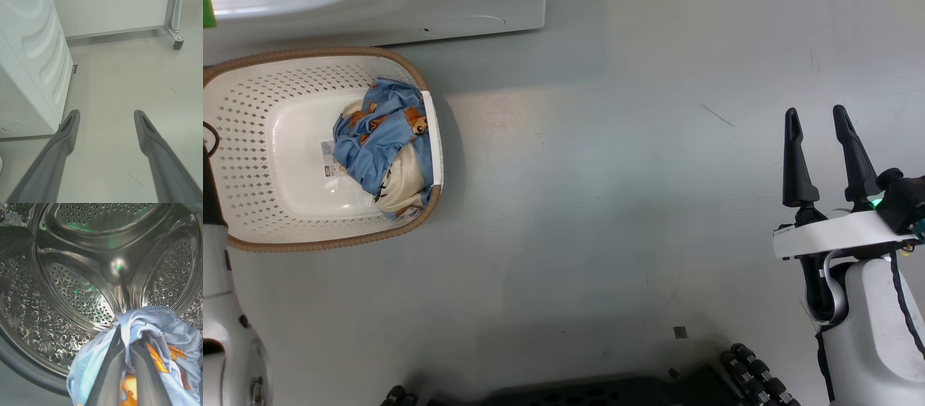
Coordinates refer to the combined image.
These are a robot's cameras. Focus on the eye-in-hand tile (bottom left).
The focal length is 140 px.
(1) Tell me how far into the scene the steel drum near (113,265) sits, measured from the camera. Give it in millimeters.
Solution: About 418 mm.
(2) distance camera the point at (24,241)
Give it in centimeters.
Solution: About 35.5 cm.
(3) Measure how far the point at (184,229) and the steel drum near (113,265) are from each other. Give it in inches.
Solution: About 8.6 in.
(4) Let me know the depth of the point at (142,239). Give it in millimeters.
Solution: About 372 mm.
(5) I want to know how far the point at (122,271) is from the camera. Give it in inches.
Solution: About 16.5 in.
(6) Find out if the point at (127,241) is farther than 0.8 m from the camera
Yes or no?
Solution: No.
